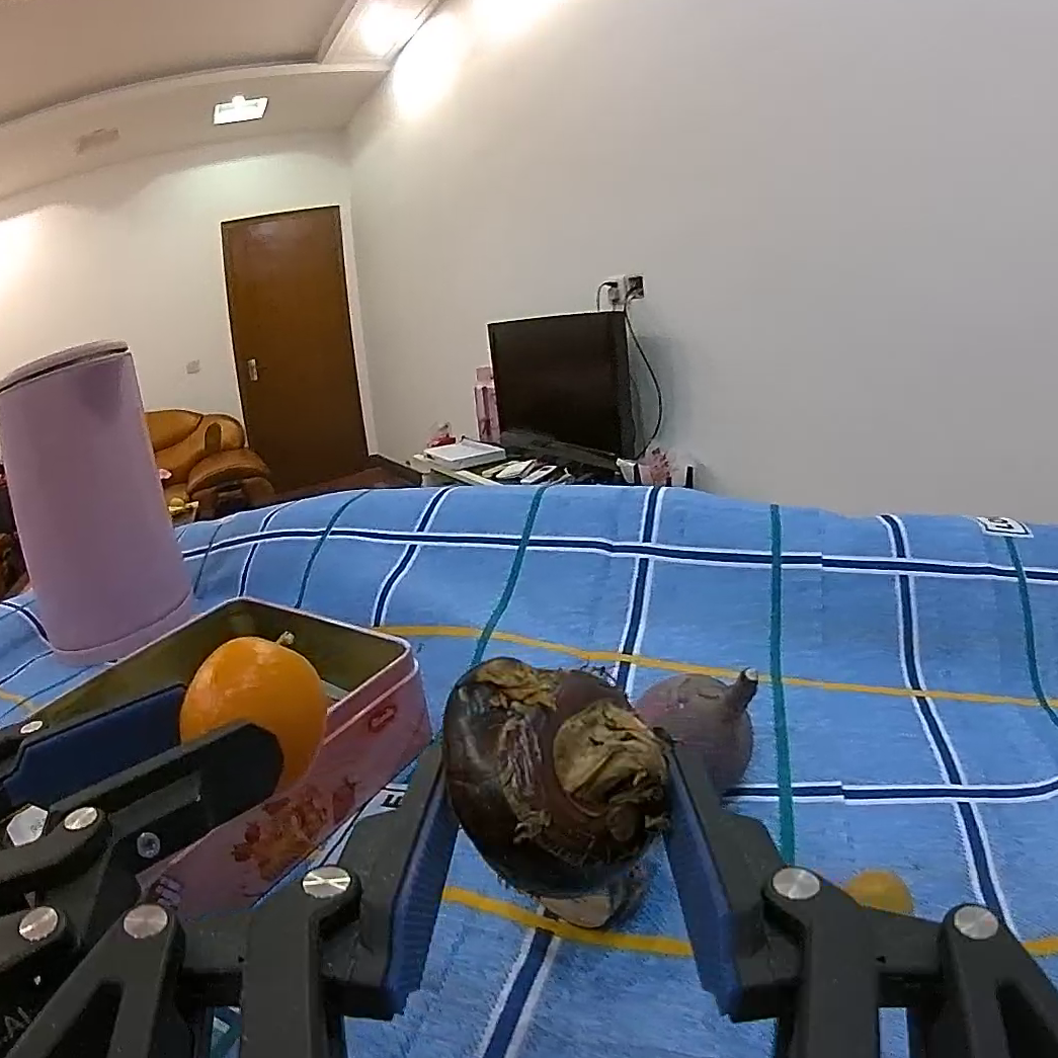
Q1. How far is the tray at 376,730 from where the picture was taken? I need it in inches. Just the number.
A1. 9.7

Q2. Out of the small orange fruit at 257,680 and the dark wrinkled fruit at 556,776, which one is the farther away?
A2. small orange fruit

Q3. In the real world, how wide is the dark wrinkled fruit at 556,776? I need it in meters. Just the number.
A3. 0.044

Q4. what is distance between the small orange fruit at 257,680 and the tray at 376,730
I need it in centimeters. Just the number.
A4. 12.4

